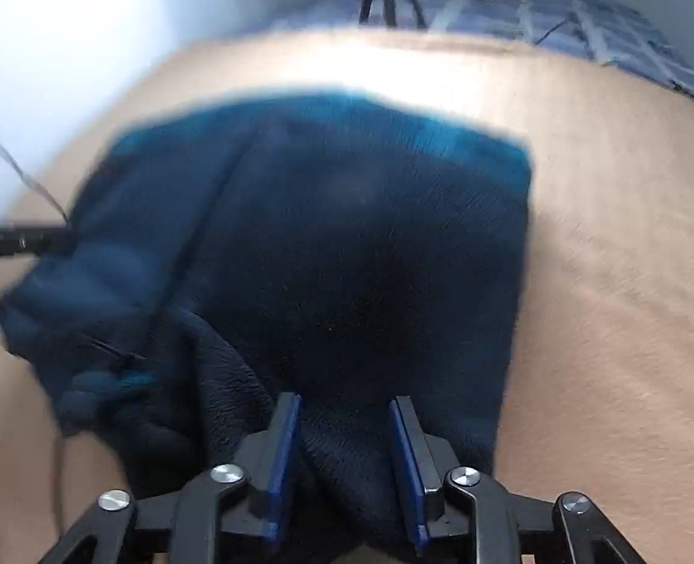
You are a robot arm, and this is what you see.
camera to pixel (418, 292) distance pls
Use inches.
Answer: 5.6in.
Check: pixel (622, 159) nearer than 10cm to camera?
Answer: No.
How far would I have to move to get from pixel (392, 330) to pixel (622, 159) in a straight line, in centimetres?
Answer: 28.9cm.
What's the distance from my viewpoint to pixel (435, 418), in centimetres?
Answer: 12.4cm.
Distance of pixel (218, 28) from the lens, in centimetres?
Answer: 67.3cm.
